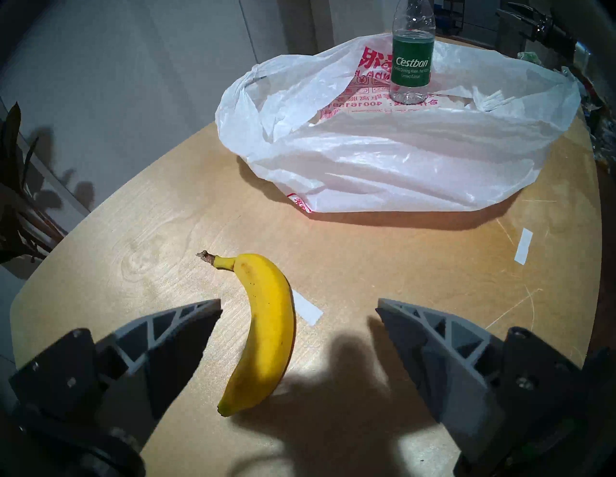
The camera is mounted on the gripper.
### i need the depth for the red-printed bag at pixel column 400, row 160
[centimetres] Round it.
about 18 centimetres

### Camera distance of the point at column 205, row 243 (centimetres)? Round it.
about 25 centimetres

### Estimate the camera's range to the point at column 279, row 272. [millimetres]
about 198 millimetres

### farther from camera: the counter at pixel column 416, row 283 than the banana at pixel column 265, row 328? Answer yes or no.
yes

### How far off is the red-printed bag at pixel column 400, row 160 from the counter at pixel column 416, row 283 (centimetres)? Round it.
about 10 centimetres

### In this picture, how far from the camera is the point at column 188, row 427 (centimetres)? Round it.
about 16 centimetres

